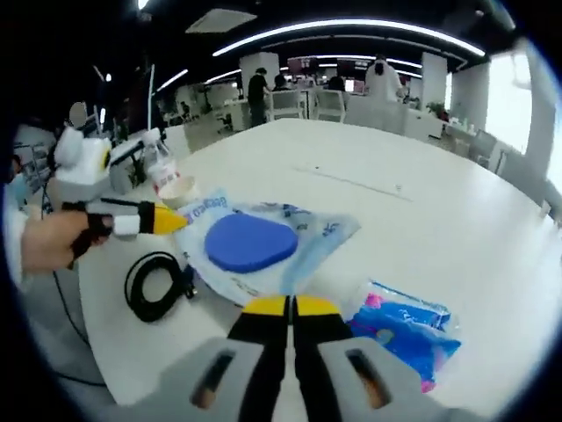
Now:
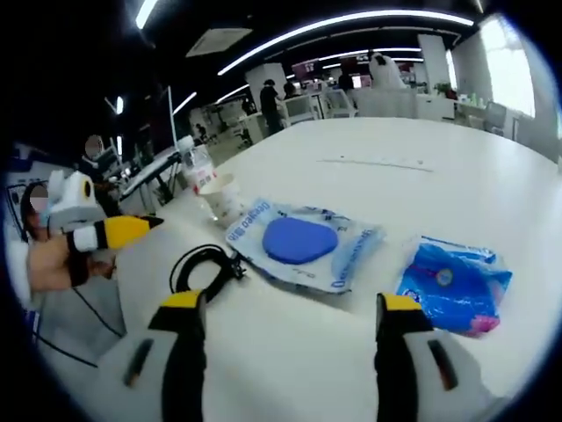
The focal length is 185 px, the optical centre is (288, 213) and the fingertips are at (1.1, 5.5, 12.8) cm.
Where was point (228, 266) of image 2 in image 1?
[180, 283]
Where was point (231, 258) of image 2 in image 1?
[183, 271]
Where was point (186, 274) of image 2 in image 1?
[140, 281]
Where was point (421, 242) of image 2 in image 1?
[371, 291]
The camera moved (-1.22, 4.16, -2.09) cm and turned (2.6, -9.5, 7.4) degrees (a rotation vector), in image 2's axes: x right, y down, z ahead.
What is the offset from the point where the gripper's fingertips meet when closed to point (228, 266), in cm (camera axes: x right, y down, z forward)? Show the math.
In image 1: (180, 283)
Lens distortion: too large to triangulate
Depth ≈ 22.5 cm
Right of the camera ≈ -7.9 cm
Down from the camera ≈ 7.0 cm
Offset = (right, down, depth) - fingertips = (-7.9, 7.0, 22.5) - (1.1, 5.5, 12.8) = (-9.0, 1.5, 9.7) cm
Would closing now pinch that exact spot? no
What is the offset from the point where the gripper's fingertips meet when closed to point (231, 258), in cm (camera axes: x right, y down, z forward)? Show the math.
In image 1: (183, 271)
Lens distortion: too large to triangulate
Depth ≈ 24.7 cm
Right of the camera ≈ -8.1 cm
Down from the camera ≈ 6.3 cm
Offset = (right, down, depth) - fingertips = (-8.1, 6.3, 24.7) - (1.1, 5.5, 12.8) = (-9.2, 0.8, 11.9) cm
Would closing now pinch that exact spot? no
